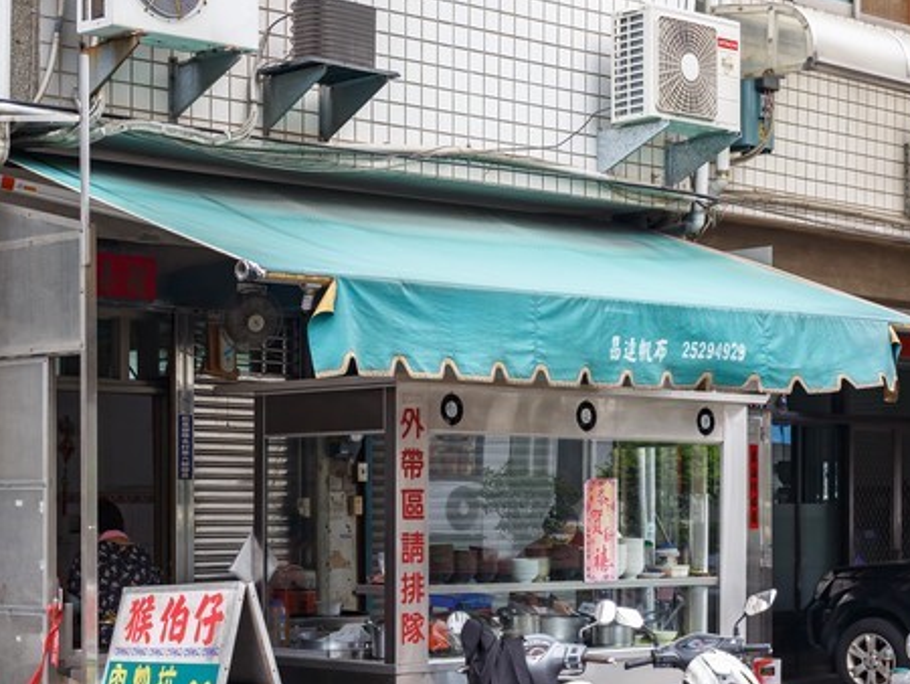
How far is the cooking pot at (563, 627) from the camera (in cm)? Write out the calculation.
Edge pixels: (538, 623), (585, 625)
Physical size ≈ 27.9 cm
Size in pixels = √((585 − 538)² + (625 − 623)²) = 47 px
Focal length ≈ 1780 px
Distance = focal length × physical size / size in pixels = 1780 × 27.9 / 47 = 1056.6 cm
